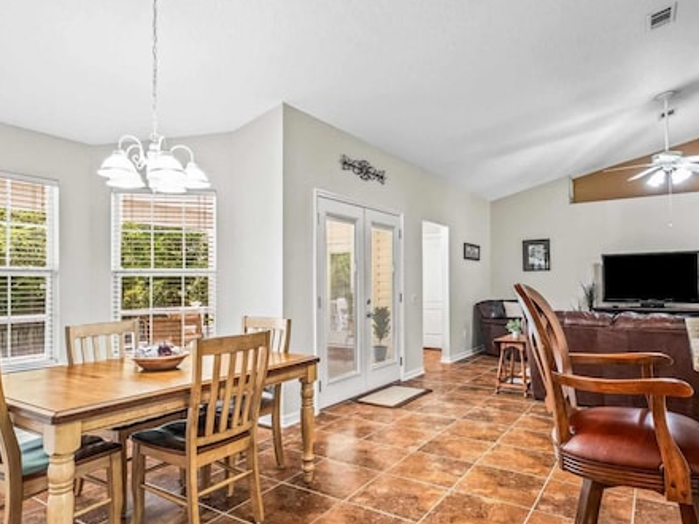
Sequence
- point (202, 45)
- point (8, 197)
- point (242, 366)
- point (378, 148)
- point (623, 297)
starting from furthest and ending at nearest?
1. point (623, 297)
2. point (378, 148)
3. point (8, 197)
4. point (202, 45)
5. point (242, 366)

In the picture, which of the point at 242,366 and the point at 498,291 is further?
the point at 498,291

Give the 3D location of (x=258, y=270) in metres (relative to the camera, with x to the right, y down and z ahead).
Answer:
(-0.79, 0.08, 4.16)

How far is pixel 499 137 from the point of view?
5.54 metres

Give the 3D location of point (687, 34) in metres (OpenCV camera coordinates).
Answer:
(2.77, -1.86, 3.96)

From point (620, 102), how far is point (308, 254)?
3.77 metres

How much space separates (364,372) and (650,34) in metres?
3.89

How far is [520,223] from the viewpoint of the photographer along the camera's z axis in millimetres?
8410

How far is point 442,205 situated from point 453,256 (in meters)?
0.80

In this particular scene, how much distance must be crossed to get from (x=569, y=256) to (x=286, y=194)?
5790 mm

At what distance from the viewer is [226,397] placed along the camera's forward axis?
2.23 meters

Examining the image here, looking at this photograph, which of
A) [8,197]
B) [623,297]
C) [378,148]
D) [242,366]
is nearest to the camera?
[242,366]

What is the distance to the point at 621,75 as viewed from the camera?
14.7 feet

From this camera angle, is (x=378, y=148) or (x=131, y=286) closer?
(x=131, y=286)

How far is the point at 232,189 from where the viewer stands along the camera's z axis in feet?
14.4

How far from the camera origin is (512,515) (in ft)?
8.00

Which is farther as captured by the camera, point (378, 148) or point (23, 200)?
point (378, 148)

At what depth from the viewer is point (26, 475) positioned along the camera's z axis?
187 centimetres

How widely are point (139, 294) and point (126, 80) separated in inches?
71.7

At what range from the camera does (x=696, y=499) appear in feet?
4.41

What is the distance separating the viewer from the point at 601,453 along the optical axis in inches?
53.8

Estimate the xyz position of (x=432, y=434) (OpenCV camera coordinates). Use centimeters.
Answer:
(66, 137, 376)

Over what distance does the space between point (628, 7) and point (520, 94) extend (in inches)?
46.6
